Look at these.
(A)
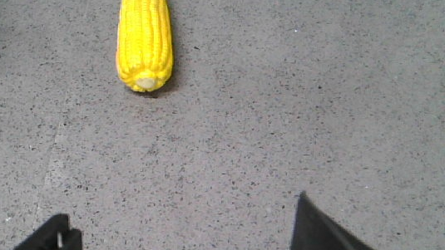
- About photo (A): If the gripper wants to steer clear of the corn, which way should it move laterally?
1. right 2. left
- 1
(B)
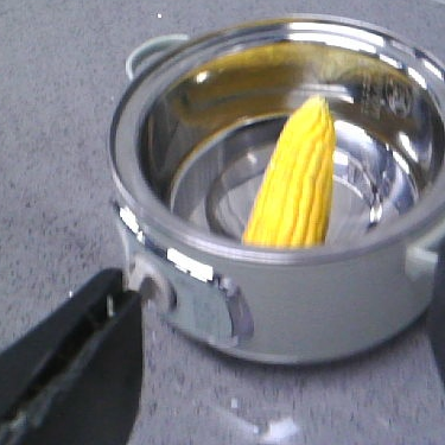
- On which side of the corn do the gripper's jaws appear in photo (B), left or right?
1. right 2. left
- 2
